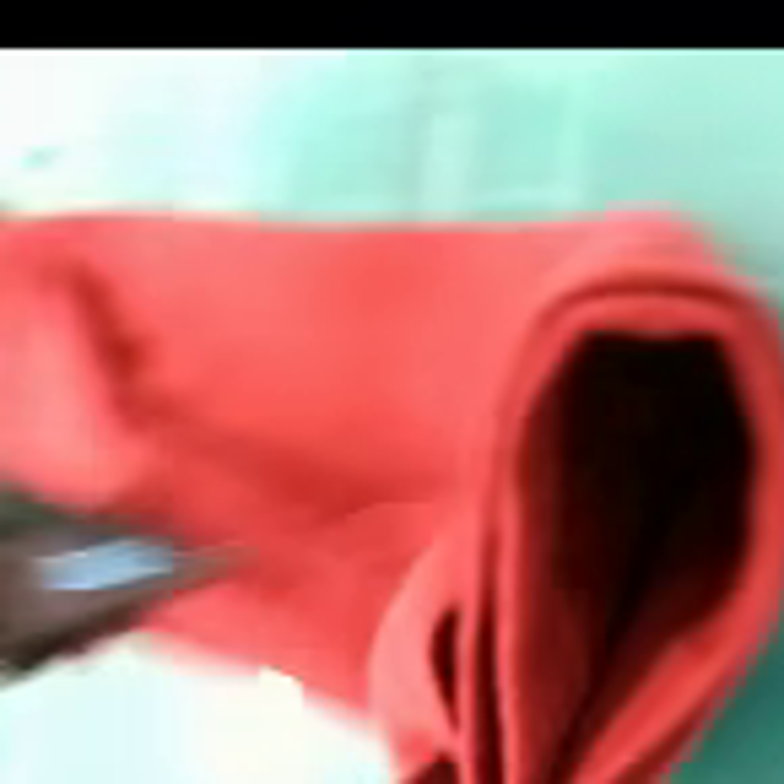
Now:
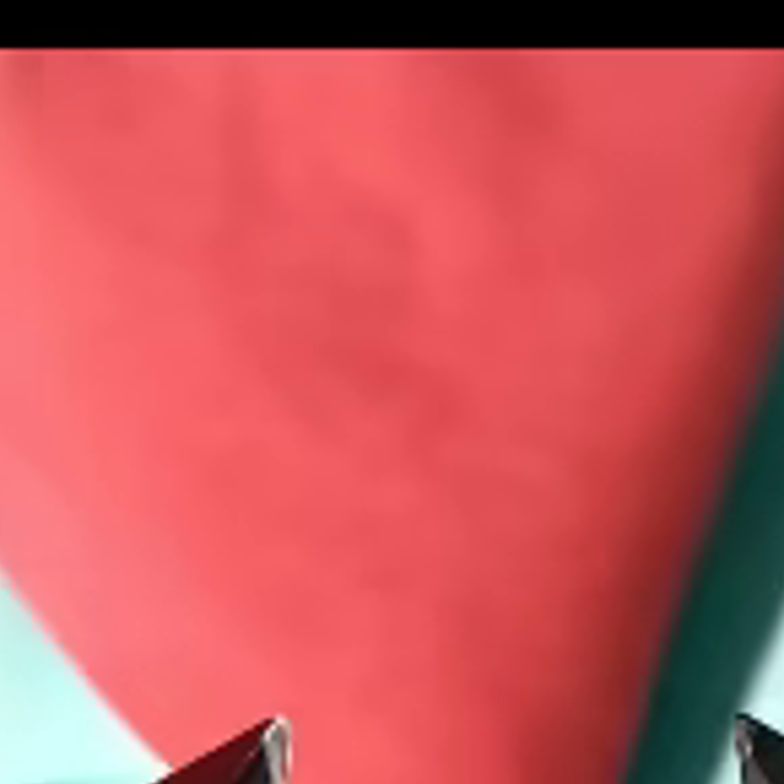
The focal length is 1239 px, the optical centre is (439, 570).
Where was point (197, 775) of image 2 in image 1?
on the gripper
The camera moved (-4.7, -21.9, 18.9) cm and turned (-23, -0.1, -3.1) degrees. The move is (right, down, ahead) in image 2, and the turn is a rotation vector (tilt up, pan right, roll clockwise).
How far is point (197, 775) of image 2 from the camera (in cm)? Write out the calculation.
In image 1: it moves with the camera, so can't triangulate
Estimated depth: about 14.6 cm
